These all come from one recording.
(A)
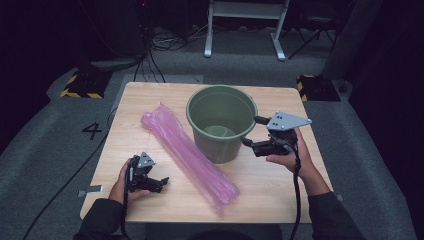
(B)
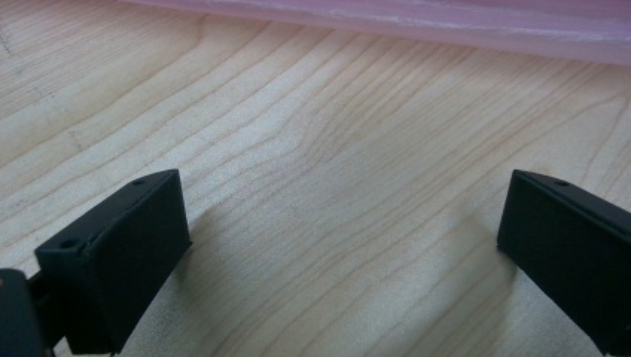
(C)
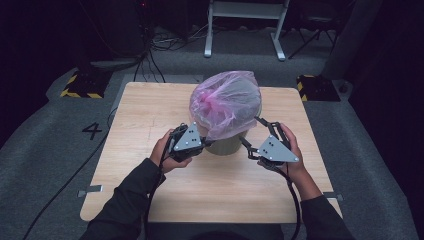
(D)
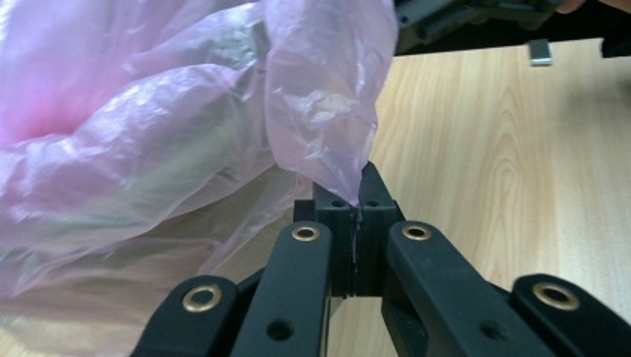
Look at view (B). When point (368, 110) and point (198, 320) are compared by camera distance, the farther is point (368, 110).
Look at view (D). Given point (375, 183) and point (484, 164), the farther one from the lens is point (484, 164).
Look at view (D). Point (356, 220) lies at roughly 86 mm from the camera.
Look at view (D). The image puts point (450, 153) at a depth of 335 mm.
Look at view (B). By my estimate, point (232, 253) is 96 mm from the camera.
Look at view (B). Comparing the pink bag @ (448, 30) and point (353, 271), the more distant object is the pink bag @ (448, 30).
